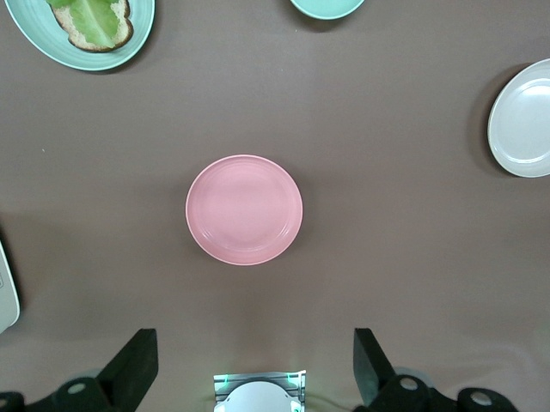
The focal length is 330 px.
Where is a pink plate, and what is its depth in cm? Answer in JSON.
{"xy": [243, 206], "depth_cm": 58.6}
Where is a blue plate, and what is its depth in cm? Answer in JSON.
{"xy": [35, 21], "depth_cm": 47.3}
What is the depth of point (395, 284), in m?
0.66
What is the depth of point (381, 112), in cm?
55.8
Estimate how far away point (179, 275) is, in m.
0.62
